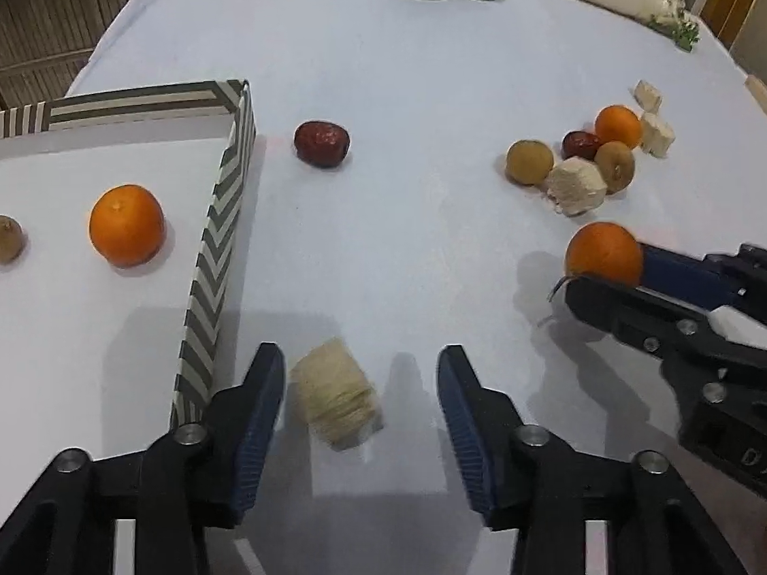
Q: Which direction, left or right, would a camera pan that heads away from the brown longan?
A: right
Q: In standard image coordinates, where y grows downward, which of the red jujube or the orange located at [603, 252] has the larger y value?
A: the orange
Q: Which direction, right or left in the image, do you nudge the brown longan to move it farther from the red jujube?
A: left
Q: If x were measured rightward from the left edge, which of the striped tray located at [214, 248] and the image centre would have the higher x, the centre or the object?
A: the centre
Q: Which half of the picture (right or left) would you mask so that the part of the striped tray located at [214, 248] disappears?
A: left
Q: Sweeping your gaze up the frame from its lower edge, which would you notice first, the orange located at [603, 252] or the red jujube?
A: the orange
